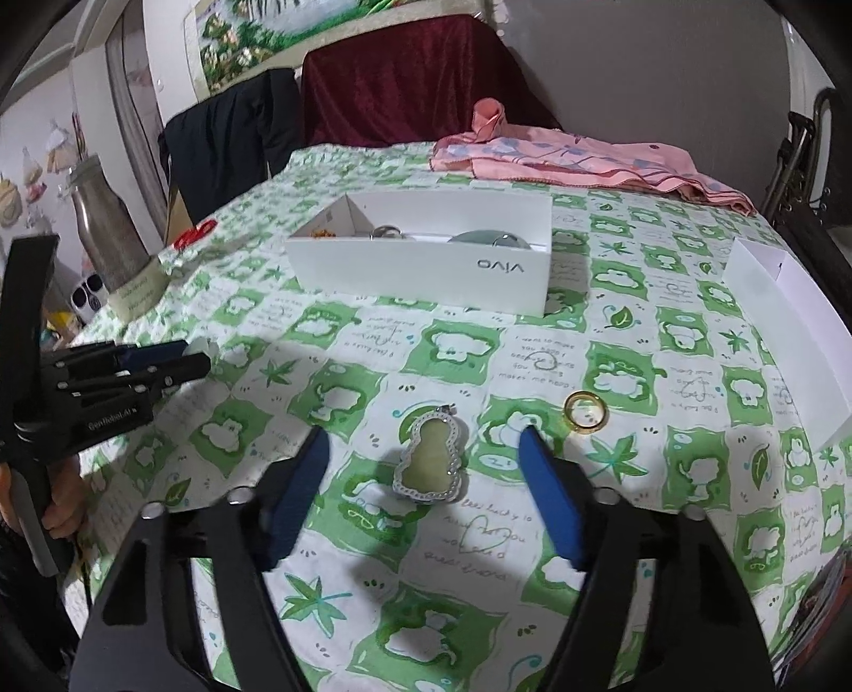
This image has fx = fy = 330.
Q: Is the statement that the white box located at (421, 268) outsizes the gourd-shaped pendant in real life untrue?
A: No
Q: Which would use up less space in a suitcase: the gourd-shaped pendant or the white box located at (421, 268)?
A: The gourd-shaped pendant
